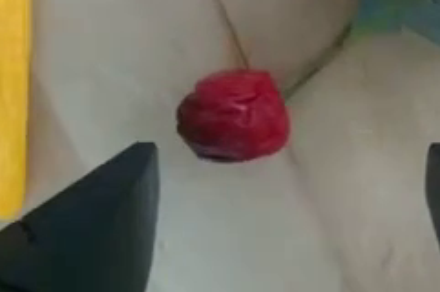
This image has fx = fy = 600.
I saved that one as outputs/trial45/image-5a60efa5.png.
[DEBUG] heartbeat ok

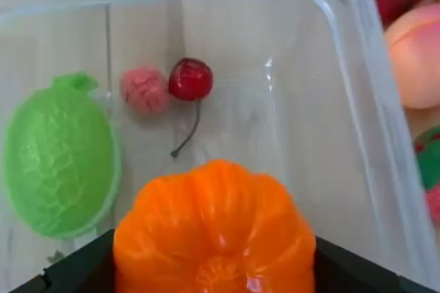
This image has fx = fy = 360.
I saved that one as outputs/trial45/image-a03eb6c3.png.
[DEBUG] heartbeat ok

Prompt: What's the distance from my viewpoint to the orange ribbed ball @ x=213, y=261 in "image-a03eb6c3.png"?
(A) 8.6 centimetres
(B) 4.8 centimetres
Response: A

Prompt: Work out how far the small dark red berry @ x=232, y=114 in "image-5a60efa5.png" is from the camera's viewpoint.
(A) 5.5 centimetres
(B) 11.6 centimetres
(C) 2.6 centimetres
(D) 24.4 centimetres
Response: B

